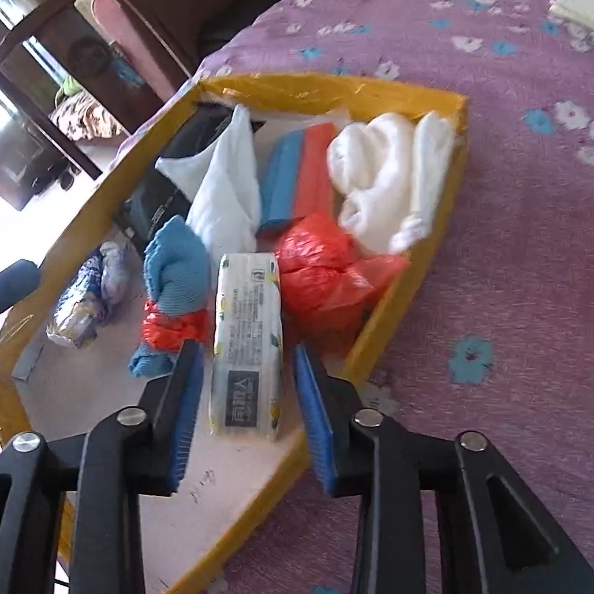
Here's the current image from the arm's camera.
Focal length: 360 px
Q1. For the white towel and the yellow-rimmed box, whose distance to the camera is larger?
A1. white towel

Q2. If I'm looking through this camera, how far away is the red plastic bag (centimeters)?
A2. 14.7

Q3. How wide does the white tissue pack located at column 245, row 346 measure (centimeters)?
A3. 2.3

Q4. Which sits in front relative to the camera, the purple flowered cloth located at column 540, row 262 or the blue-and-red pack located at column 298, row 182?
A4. purple flowered cloth

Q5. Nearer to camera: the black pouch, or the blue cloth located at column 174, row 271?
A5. blue cloth

